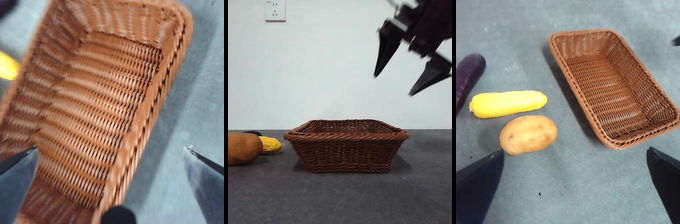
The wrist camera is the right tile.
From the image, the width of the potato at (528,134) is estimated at 6 centimeters.
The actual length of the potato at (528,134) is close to 9 centimeters.
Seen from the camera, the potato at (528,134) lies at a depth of 33 centimeters.
